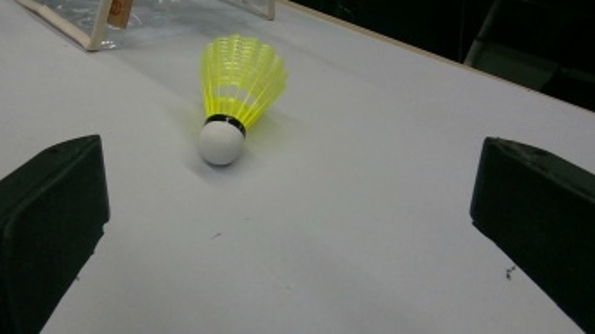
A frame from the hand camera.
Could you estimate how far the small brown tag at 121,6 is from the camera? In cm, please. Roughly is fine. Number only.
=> 33
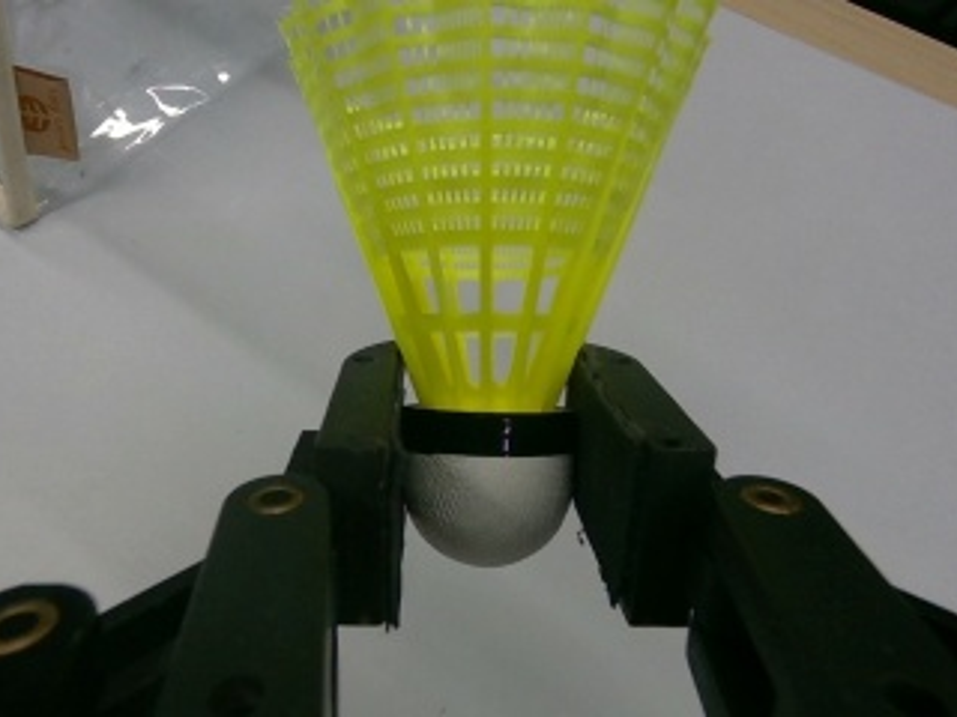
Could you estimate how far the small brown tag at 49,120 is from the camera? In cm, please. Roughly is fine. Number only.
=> 23
